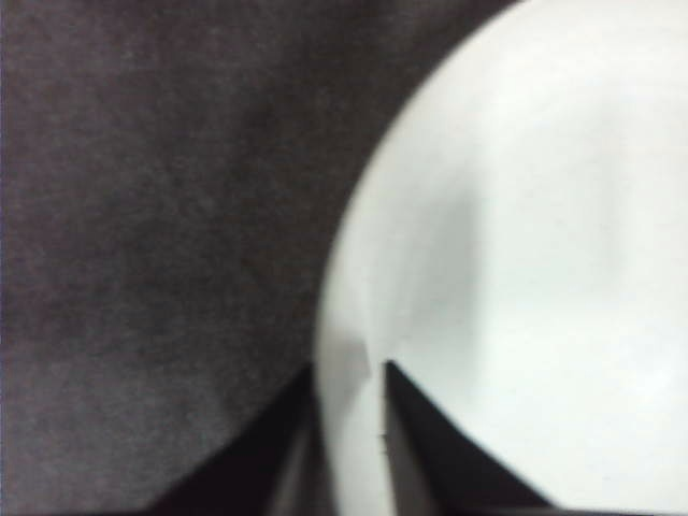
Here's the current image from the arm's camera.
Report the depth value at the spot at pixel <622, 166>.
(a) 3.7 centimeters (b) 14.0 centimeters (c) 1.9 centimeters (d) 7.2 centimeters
b
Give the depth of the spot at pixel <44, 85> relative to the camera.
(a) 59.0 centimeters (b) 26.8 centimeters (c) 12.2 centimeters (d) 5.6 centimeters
c
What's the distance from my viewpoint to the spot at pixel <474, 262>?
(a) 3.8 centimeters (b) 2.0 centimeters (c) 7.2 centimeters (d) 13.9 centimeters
d
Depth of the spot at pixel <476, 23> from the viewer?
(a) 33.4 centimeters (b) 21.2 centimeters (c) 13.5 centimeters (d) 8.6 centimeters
c
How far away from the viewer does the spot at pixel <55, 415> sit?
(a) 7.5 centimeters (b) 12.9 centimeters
b
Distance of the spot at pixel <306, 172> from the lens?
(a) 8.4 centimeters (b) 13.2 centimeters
b
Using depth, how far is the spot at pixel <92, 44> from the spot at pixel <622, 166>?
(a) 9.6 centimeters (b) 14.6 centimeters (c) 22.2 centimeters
b
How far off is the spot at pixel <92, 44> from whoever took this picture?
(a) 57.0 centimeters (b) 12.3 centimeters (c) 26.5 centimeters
b
